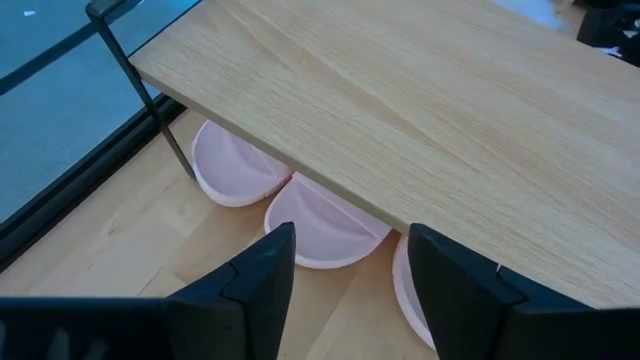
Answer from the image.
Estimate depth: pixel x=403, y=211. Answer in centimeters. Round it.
15 cm
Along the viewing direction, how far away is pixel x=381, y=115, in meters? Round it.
0.17 m
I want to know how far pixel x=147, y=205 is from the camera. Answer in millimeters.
301 mm
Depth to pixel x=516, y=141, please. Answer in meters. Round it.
0.18 m
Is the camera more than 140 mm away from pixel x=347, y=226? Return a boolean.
true
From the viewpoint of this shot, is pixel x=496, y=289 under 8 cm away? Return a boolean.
true
